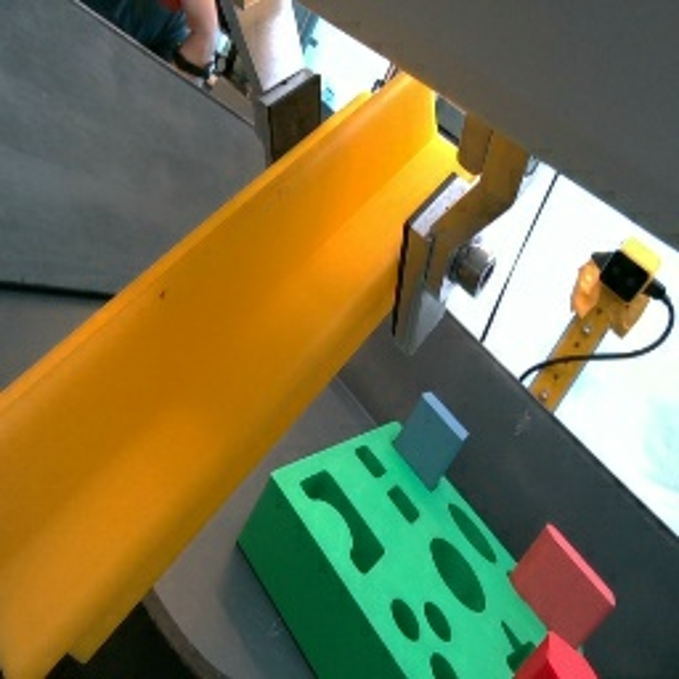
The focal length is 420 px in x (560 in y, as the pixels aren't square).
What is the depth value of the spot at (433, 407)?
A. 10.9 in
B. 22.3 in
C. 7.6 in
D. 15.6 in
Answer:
D
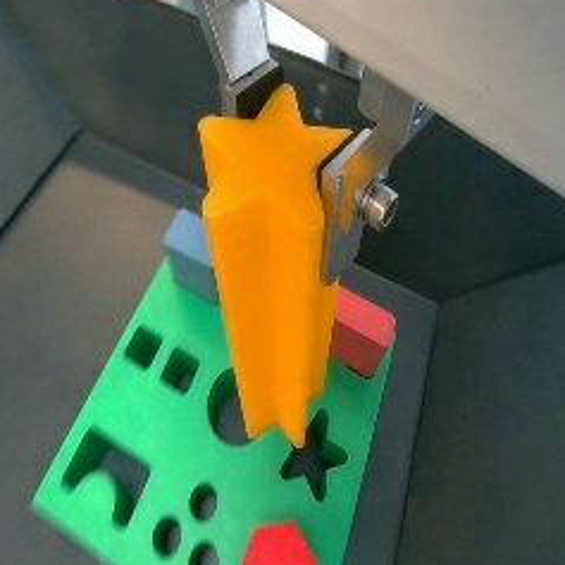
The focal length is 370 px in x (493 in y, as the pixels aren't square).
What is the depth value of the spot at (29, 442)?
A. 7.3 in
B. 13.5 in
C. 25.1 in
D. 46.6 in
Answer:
B
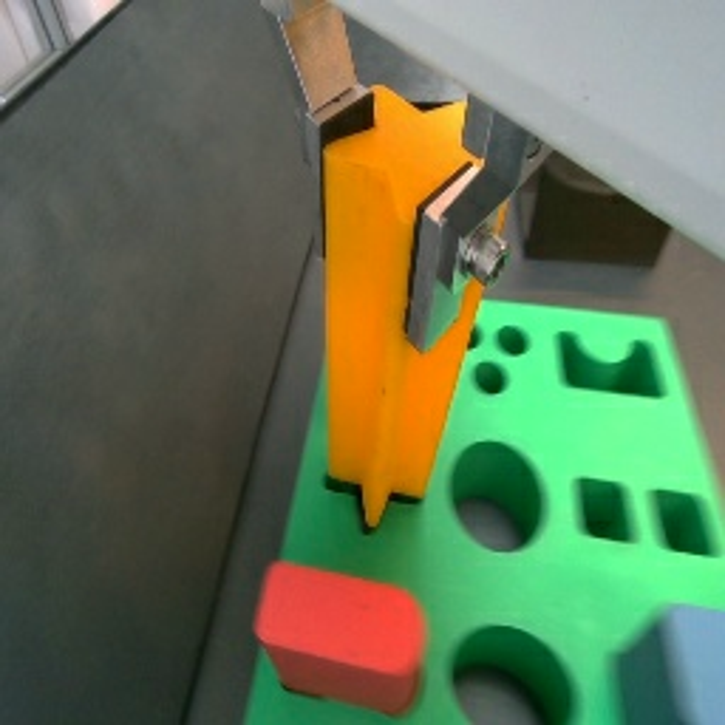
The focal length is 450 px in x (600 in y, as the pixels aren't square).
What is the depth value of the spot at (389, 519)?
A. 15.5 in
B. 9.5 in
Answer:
B
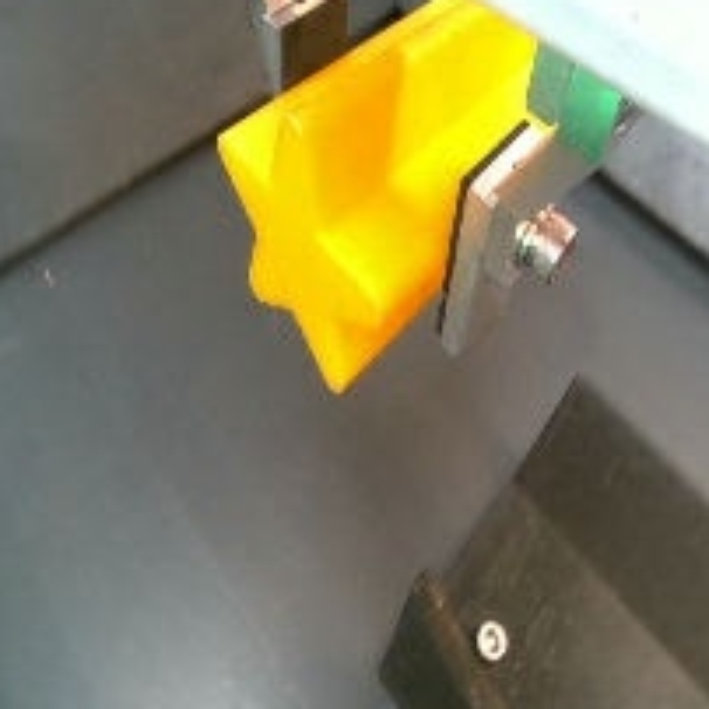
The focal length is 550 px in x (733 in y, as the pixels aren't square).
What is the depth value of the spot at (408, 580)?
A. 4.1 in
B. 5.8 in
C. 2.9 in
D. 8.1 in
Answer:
D
